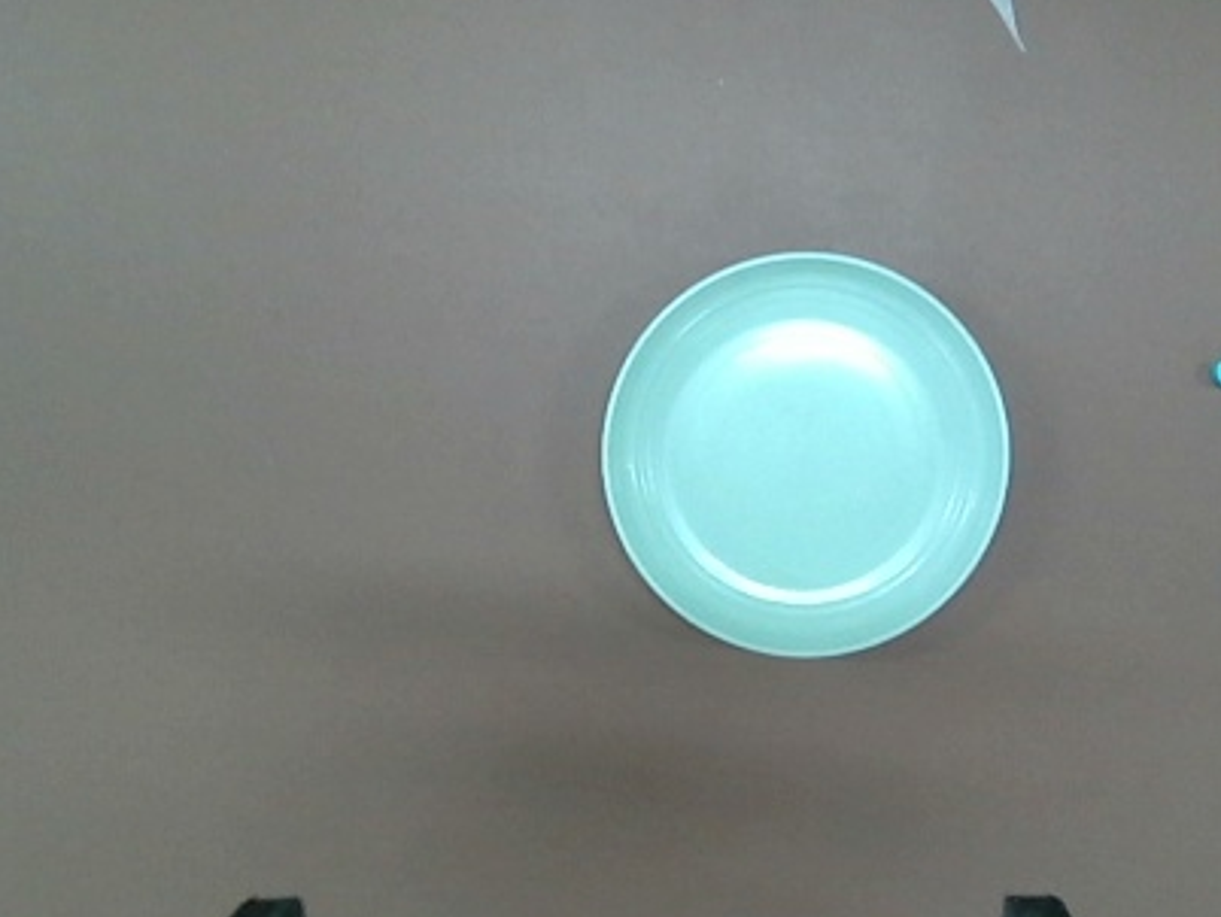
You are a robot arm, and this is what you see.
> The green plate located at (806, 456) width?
I'd put it at 198 millimetres.
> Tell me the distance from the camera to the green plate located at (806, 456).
About 594 millimetres from the camera.
